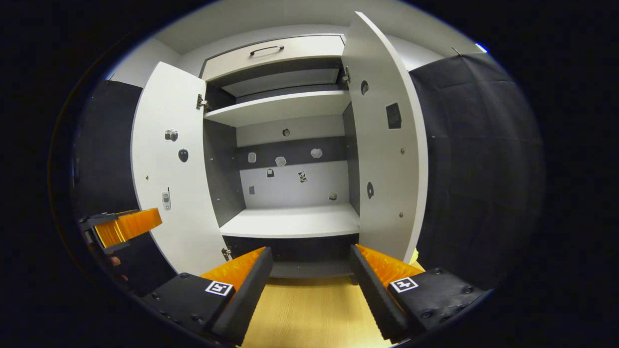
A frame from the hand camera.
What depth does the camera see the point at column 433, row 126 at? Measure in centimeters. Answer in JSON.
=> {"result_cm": 77.0}
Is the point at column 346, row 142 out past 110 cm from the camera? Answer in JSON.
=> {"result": false}
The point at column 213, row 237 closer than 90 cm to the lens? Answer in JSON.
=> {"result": true}
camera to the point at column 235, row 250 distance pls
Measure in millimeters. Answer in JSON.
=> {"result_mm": 515}
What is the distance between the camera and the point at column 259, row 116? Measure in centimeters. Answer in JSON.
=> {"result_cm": 57.7}
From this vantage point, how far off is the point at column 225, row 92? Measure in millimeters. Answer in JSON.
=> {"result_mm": 566}
